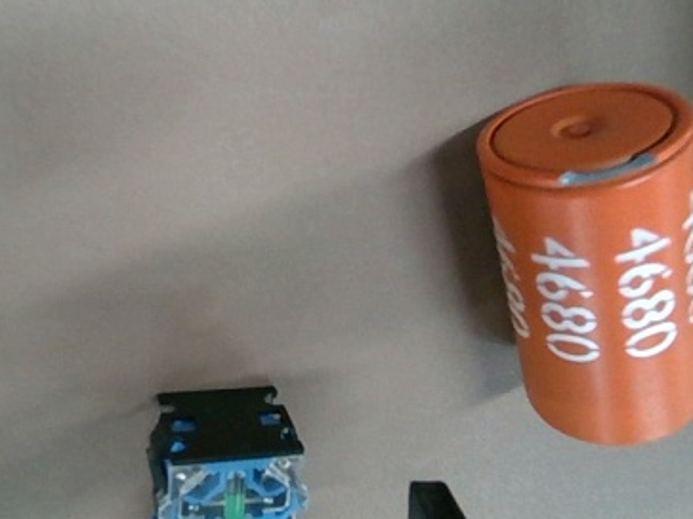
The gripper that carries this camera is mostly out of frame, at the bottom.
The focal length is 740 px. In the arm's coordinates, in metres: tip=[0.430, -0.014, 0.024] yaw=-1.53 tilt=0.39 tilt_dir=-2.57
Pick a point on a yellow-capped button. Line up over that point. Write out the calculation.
Yellow-capped button: at (228, 500)
Spot straight below the gripper: (187, 471)
Gap right in the picture ~ 0.009 m
Gap up in the picture ~ -0.008 m
Picture right, in the arm's axes = (cos(yaw), sin(yaw)) = (cos(-1.53), sin(-1.53)) = (0.041, -0.999)
Picture up, in the arm's axes = (-sin(yaw), cos(yaw)) = (0.999, 0.041)
Move = gap right * picture right + gap up * picture up = 0.009 * (0.041, -0.999) + (-0.008) * (0.999, 0.041) = (-0.008, -0.009) m
Target = tip + move = (0.430, -0.014) + (-0.008, -0.009) = (0.422, -0.023) m
Distance to move = sqrt((-0.008)**2 + (-0.009)**2) = 0.012 m
Lined up before the move (within 0.02 m)? 0.012 < 0.02, so yes
